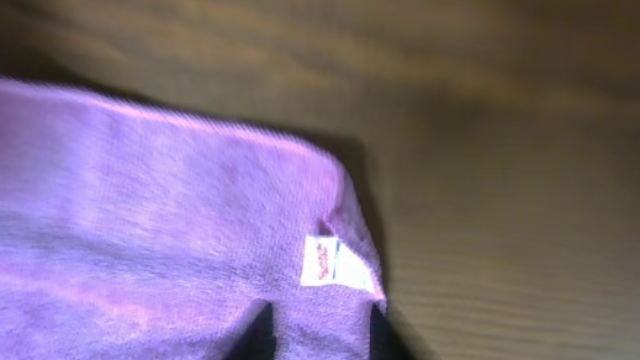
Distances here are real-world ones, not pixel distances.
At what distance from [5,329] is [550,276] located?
0.253 metres

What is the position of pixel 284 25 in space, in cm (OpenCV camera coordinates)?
(-1.6, -7.0, 18.1)

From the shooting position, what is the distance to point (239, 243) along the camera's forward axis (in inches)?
7.19

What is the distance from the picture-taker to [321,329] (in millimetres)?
183

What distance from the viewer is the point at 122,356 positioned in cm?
18.3

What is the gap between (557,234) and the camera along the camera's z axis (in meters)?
0.183

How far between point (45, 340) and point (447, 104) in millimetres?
215

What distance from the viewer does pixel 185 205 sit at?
18.2 cm

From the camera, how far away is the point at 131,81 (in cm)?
18.1

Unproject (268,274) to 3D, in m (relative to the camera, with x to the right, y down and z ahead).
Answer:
(-0.024, 0.043, 0.183)

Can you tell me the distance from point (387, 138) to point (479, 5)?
7.3cm

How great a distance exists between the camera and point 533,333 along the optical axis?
184 millimetres

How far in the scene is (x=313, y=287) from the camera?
183 millimetres

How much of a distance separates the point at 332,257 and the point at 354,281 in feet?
0.050

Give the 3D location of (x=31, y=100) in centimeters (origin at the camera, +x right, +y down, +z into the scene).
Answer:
(-13.1, -3.6, 18.0)

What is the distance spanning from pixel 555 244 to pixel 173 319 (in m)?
0.180

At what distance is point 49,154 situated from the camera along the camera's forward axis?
0.181 m

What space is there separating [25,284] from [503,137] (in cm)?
23.0
